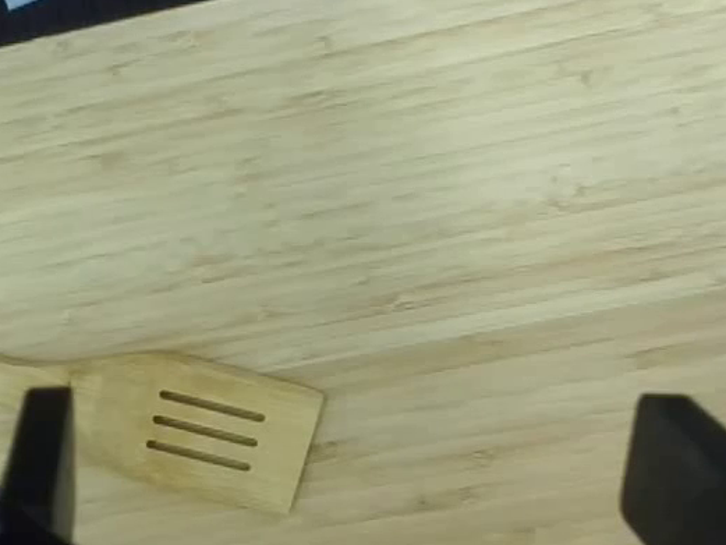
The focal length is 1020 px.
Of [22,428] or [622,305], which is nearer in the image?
[22,428]

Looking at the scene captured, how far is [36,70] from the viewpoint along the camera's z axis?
15.26 inches

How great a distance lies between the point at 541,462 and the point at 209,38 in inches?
8.72

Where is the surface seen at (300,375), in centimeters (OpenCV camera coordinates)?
(-2.6, 4.3, 42.4)

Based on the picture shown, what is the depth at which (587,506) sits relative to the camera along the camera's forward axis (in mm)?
454

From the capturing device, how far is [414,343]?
0.429 meters

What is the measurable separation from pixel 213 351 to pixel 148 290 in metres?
0.037

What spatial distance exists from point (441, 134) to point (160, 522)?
19.8 cm

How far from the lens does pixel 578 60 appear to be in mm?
414

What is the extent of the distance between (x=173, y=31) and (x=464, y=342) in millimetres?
171

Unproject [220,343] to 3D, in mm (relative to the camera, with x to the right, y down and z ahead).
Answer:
(-58, 29, 417)

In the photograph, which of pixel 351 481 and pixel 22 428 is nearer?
pixel 22 428

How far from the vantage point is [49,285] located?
0.403m

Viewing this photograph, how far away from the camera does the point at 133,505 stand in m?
0.425

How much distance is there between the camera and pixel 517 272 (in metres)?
0.428

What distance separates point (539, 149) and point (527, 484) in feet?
0.458

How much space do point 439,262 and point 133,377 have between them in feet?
0.433

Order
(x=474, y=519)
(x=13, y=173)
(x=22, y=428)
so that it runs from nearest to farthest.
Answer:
(x=22, y=428), (x=13, y=173), (x=474, y=519)

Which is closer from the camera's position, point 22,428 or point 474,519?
point 22,428

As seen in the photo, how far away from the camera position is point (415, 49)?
40.5 centimetres

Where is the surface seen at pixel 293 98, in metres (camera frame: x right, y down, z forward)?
(-0.028, -0.068, 0.402)

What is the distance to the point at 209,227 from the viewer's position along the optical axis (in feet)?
1.337

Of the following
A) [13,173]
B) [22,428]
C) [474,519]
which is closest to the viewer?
[22,428]
